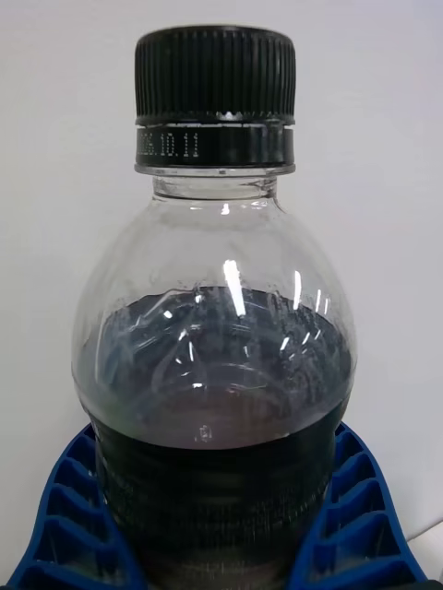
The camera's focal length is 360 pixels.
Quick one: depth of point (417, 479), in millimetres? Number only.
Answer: 381
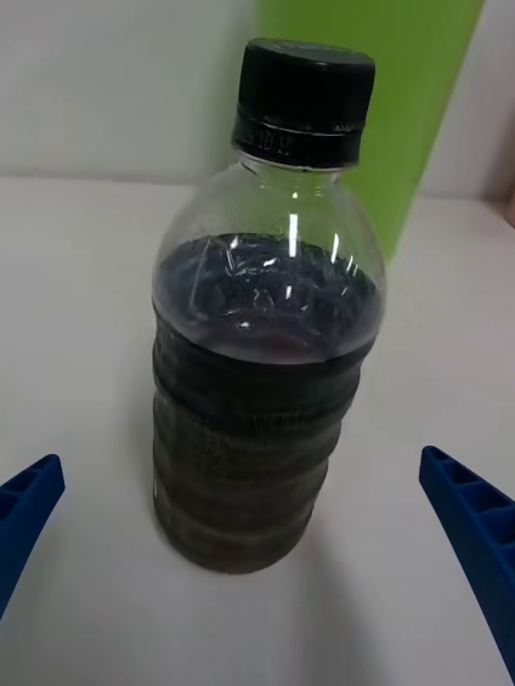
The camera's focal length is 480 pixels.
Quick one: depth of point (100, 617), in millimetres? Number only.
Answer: 169
